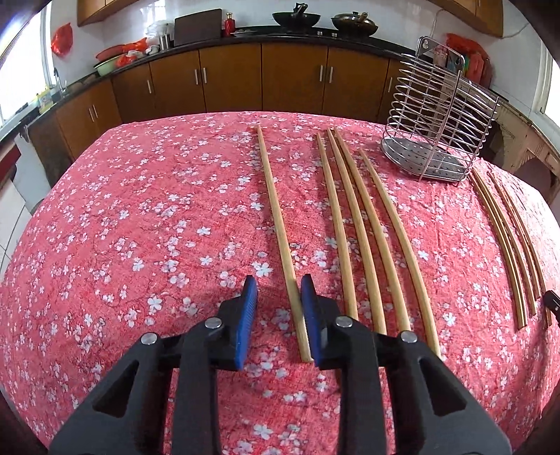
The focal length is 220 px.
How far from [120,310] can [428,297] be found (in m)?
0.22

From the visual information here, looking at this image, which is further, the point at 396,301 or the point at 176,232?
the point at 176,232

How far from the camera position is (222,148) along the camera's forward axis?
0.23 metres

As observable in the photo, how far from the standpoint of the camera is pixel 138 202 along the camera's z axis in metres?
0.18

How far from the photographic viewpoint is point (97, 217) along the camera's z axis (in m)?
0.16

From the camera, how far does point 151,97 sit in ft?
3.67

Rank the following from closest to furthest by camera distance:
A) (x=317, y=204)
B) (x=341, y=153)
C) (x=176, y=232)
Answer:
(x=176, y=232) < (x=317, y=204) < (x=341, y=153)

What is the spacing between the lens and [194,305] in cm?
12.1

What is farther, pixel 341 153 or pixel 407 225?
pixel 341 153

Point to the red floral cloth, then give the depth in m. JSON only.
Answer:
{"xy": [139, 228], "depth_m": 0.158}

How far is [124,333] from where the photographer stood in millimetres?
102

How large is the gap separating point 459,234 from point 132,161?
1.277 ft

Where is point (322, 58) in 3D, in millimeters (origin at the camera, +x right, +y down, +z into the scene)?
(247, -968, 942)

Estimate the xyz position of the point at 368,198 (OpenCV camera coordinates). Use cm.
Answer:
(7.7, -2.5, 17.7)

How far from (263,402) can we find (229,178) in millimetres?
183

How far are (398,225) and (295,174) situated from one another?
0.11 metres

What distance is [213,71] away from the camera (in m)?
1.02

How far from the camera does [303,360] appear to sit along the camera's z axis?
0.10 metres
